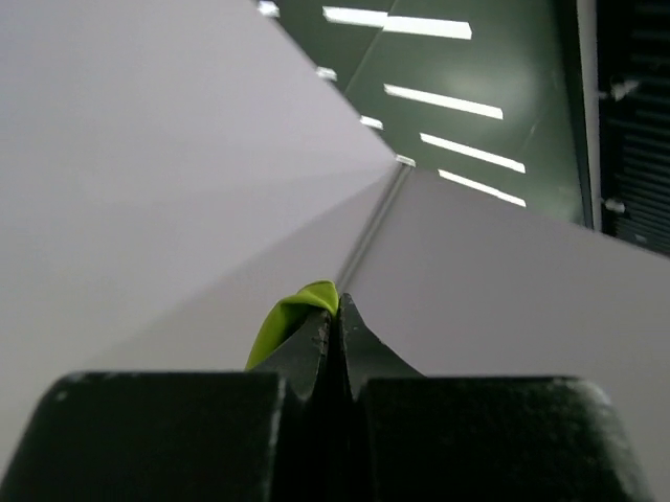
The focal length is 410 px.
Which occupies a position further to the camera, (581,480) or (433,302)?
(433,302)

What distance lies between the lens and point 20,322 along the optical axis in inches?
22.57

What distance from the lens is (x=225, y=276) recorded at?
0.806 meters

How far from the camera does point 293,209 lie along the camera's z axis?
2.870 ft

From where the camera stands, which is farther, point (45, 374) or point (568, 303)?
point (568, 303)

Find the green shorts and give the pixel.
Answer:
(295, 310)

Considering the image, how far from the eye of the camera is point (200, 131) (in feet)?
2.174

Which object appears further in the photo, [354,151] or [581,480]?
[354,151]

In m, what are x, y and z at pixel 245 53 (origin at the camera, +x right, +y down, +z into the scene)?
(-0.147, -0.328, 0.673)

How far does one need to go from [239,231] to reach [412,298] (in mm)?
429

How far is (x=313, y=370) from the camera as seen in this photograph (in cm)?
8.3

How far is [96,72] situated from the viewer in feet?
1.740

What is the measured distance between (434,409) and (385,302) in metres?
0.966

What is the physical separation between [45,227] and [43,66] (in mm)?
202

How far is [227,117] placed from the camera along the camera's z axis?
2.258ft

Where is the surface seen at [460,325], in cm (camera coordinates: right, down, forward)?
(27.0, 15.5, 89.1)

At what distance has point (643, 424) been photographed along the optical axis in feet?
2.310

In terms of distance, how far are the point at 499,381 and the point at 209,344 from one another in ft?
2.876
